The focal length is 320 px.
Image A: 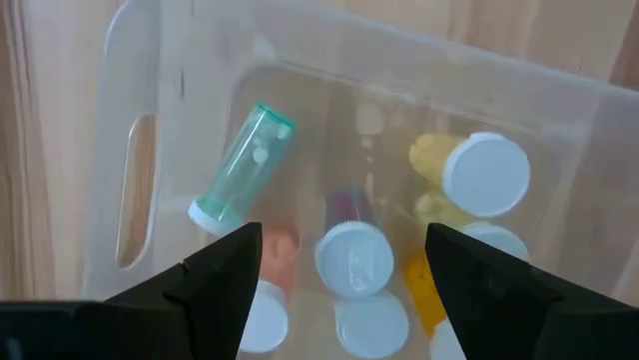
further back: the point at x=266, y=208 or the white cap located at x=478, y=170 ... the point at x=266, y=208
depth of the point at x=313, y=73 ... 15.9 cm
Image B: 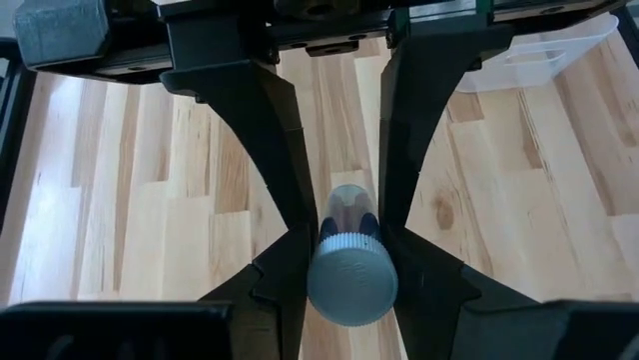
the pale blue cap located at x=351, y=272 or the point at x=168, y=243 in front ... the pale blue cap located at x=351, y=272
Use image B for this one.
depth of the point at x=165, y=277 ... 32.5 cm
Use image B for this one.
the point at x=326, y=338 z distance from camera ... 29.9 cm
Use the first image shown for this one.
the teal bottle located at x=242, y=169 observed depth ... 15.5 cm
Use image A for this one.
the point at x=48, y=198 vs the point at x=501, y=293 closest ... the point at x=501, y=293
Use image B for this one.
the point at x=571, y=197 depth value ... 32.6 cm
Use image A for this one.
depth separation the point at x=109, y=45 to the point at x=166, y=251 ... 2.5 cm
